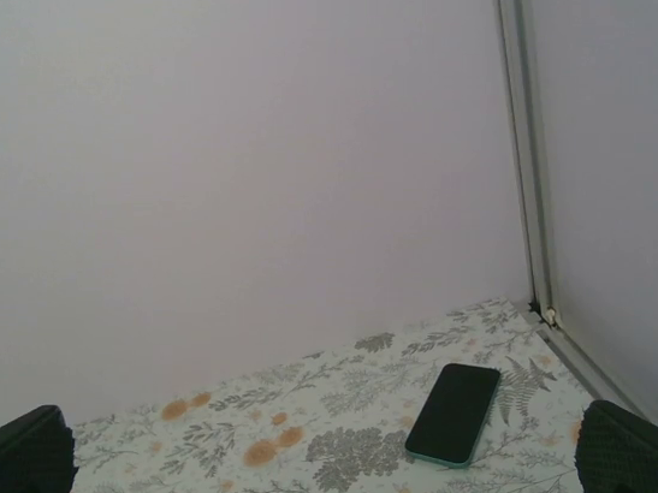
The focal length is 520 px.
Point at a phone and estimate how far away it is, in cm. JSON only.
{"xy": [445, 432], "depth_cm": 55.0}
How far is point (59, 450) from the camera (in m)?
0.092
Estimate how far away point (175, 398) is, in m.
0.756
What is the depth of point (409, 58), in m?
0.590
